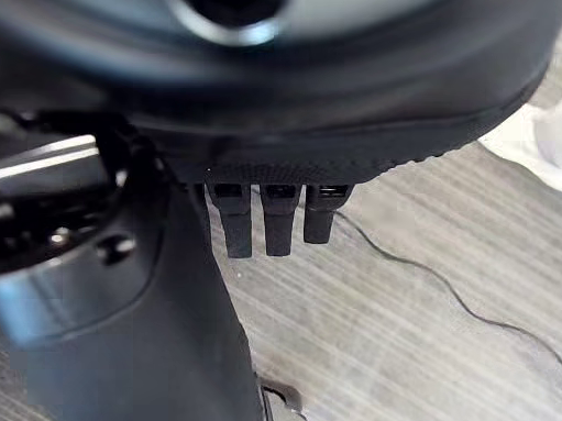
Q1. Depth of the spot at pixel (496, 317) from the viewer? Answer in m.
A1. Depth: 0.663 m.

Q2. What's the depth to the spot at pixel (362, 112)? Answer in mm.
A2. Close to 67 mm.

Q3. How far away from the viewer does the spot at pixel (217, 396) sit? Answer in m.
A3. Roughly 0.079 m from the viewpoint.

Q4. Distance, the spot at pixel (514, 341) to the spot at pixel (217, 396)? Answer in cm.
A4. Best guess: 78.2 cm.

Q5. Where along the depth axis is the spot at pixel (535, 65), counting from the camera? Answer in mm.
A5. 68 mm from the camera.

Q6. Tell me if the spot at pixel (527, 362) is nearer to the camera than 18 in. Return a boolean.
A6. False

